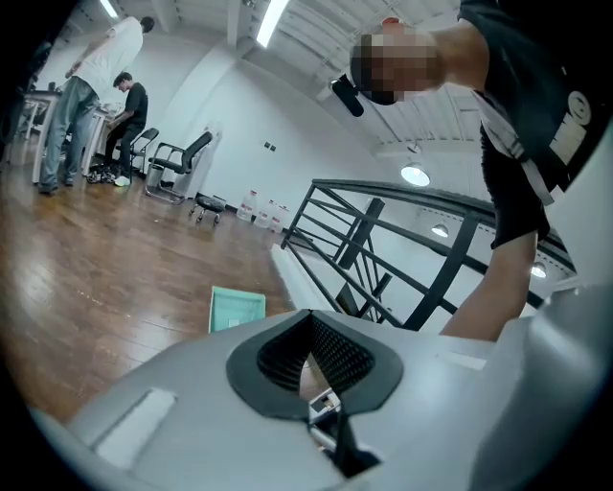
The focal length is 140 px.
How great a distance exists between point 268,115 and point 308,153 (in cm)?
100.7

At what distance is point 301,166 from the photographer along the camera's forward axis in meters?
2.550

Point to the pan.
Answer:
(238, 310)

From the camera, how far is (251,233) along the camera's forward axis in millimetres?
1883

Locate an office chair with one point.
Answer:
[178,157]

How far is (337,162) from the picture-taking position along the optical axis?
2.779 m

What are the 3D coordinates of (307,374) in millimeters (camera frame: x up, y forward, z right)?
(-664, 590, 7)

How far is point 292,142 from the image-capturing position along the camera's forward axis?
2.303 meters

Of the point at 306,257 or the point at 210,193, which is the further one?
the point at 210,193

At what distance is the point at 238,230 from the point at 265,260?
66.7 centimetres

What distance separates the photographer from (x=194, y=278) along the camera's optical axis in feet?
2.268

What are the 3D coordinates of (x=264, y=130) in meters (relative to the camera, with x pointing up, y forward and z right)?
(1.945, 2.043, -0.712)

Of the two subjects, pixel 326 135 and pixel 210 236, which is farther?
pixel 326 135

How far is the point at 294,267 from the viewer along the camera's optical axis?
1.330 m

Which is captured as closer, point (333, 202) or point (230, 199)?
point (230, 199)

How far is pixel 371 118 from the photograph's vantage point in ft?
7.378

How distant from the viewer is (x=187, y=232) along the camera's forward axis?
40.52 inches

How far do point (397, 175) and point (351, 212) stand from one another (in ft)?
13.202

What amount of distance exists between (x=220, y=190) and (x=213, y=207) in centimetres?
108.8
